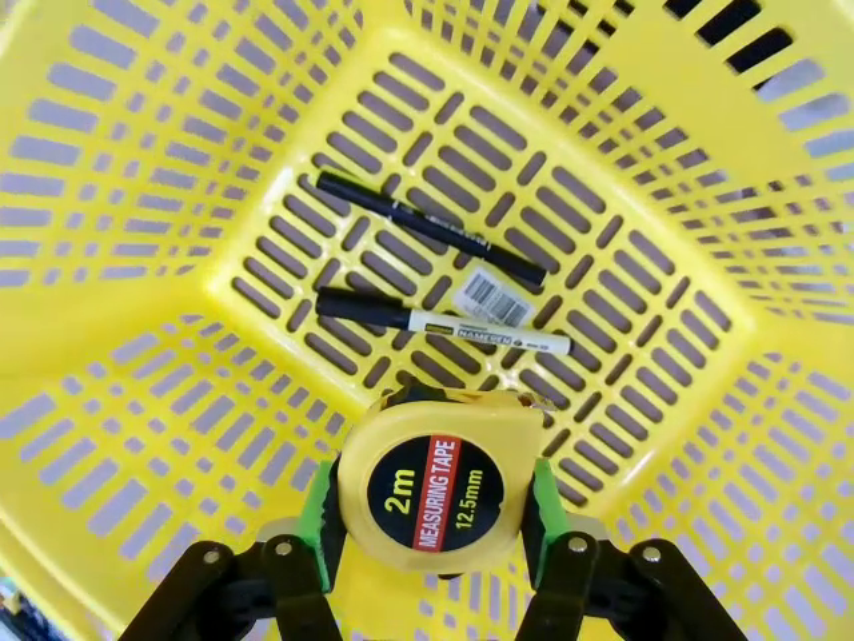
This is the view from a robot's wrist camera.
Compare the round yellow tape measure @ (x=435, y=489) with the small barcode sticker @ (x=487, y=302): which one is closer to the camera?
The round yellow tape measure
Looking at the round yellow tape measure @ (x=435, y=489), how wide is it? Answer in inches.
2.1 inches
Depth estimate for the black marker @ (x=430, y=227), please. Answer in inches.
9.5 inches
